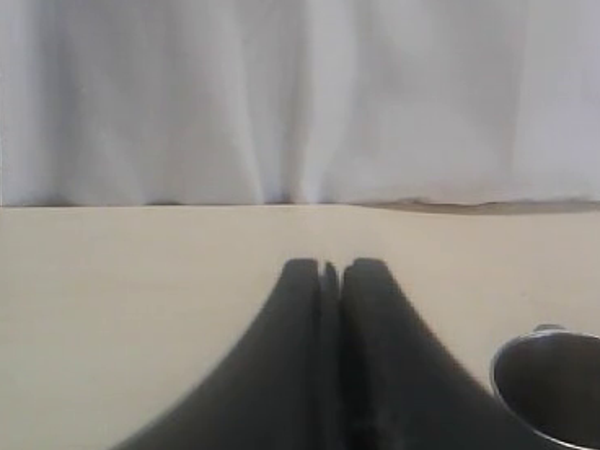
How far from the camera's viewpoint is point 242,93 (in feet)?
2.132

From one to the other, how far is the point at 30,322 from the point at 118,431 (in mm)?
130

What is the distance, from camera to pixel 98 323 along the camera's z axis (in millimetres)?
544

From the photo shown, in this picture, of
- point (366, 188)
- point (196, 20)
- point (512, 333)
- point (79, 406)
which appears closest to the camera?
point (79, 406)

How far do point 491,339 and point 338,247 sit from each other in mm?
156

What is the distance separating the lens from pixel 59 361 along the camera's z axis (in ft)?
1.668

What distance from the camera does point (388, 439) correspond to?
7.1cm

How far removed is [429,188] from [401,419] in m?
0.624

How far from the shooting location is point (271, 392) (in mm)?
81

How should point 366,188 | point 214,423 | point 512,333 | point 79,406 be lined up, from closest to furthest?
point 214,423, point 79,406, point 512,333, point 366,188

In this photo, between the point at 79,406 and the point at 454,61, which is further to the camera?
the point at 454,61

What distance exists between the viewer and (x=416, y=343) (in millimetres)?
91

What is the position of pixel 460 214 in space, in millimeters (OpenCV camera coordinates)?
(140, -9, 693)

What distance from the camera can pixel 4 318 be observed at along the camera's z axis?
55.0cm

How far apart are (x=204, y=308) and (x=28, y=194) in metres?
0.216

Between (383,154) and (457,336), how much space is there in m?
0.199

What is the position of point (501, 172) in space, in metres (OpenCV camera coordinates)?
(0.173, -0.045, 0.682)

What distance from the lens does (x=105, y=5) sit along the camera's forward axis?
617 mm

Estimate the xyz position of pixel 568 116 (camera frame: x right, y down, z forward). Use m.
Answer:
(0.227, -0.091, 0.664)

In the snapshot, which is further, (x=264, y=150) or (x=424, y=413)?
(x=264, y=150)

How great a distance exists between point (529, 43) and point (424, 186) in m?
0.149

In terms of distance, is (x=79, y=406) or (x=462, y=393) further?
(x=79, y=406)

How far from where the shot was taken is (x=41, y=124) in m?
0.655
